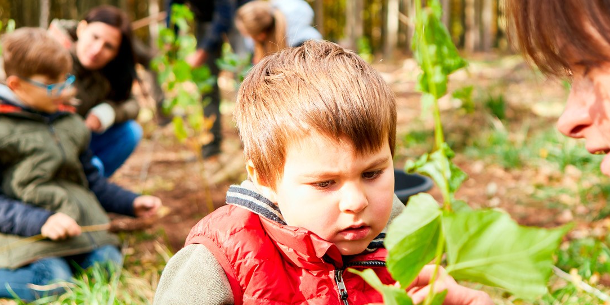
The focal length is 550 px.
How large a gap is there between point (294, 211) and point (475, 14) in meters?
18.0

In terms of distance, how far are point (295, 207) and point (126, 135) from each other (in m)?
3.14

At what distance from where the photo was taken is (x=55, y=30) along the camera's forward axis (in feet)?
12.5

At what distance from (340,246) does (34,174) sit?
7.24ft

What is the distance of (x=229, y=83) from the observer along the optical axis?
11.9m

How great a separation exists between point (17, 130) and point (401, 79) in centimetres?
829

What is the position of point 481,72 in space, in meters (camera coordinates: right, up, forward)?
(3.16, 1.43, 9.65)

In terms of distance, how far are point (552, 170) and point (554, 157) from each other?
0.37ft

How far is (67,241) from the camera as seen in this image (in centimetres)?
293

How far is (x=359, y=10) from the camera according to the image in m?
13.4

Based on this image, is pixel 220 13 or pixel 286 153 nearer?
pixel 286 153

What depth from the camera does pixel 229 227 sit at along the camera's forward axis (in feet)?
4.42

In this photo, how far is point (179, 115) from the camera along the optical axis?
7.58m

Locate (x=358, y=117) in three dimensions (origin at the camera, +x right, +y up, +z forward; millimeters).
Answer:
(122, 79, 1234)

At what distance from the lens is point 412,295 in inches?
34.9

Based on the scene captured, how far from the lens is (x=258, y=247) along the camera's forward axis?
133cm

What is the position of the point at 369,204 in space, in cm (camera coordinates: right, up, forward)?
(15, -12, 123)

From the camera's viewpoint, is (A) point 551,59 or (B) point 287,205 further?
(B) point 287,205

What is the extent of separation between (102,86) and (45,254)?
1516 millimetres

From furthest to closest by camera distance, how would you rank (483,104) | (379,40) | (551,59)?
1. (379,40)
2. (483,104)
3. (551,59)

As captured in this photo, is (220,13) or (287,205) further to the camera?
(220,13)

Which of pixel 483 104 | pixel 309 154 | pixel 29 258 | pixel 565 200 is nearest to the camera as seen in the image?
pixel 309 154

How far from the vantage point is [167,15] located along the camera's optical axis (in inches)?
198
